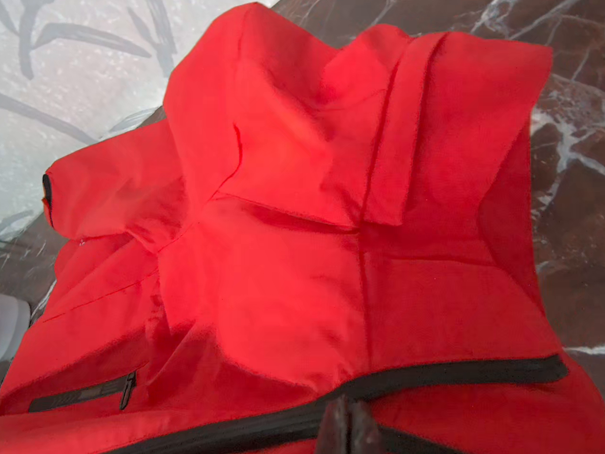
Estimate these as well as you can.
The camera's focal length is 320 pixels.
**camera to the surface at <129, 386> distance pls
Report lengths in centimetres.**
I'd say 29.0 cm.

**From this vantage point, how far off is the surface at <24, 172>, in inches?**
Around 26.4 in.

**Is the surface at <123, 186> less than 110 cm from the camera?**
yes

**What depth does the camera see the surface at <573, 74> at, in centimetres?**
21.2 cm.

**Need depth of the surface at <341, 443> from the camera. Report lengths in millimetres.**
I'd say 73 mm.

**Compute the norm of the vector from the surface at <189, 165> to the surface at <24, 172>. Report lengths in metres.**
About 0.590 m apart.

